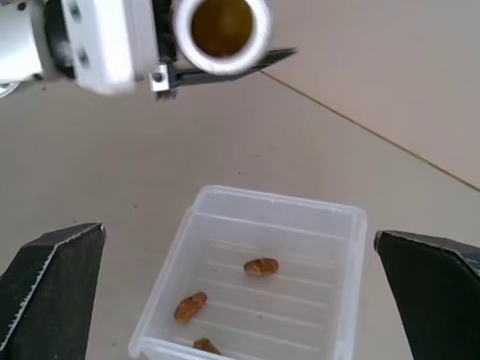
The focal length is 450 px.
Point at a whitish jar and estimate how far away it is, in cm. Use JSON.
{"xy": [221, 24], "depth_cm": 21.3}
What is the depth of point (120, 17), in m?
0.20
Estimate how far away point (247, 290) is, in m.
0.28
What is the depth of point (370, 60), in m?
0.42
